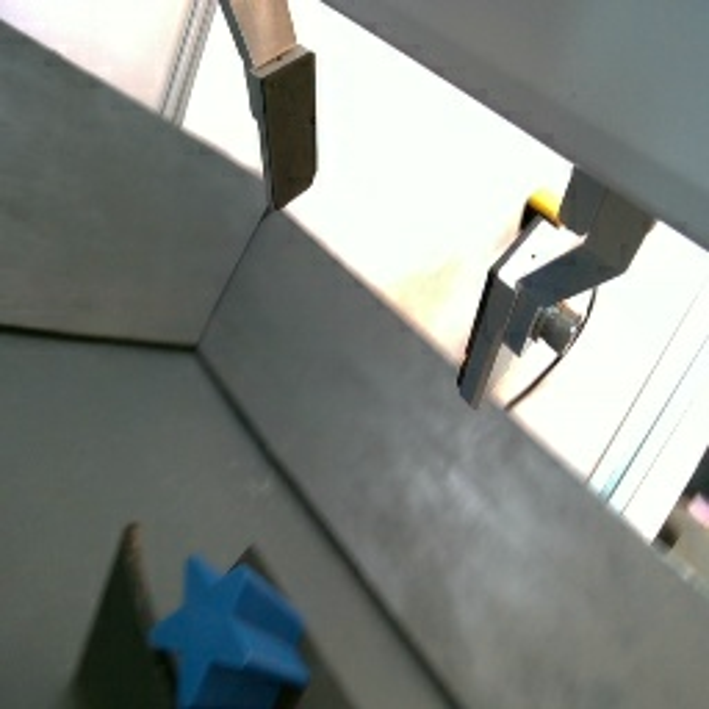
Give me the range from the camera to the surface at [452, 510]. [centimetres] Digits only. 40.6
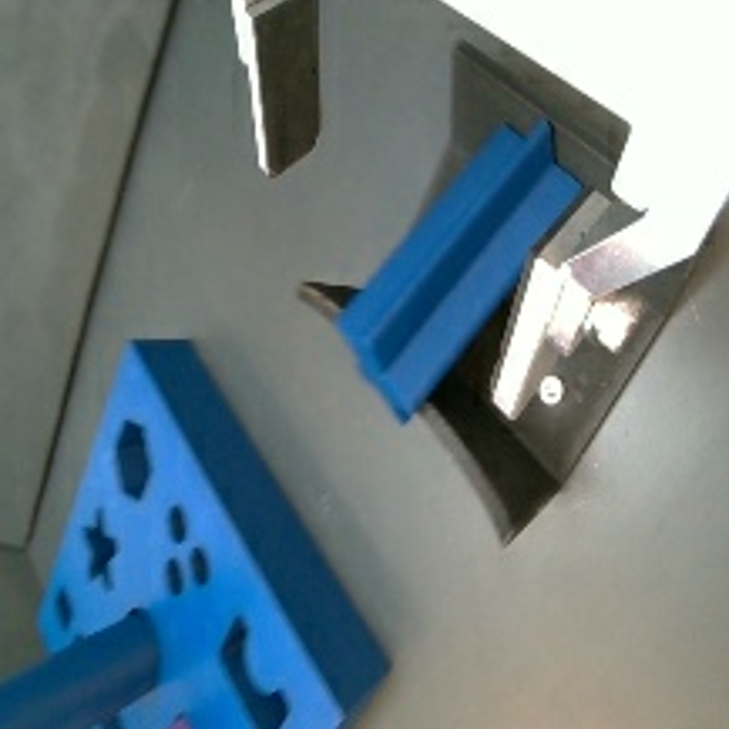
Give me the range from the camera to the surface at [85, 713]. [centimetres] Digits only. 30.5
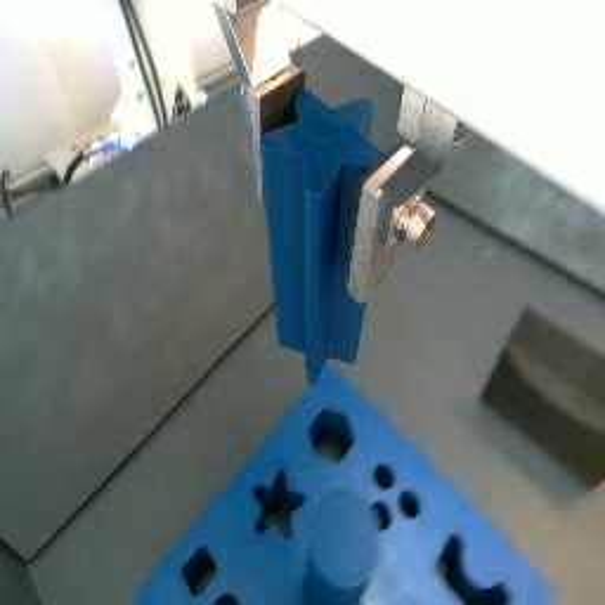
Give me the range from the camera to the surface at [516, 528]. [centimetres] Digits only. 34.9
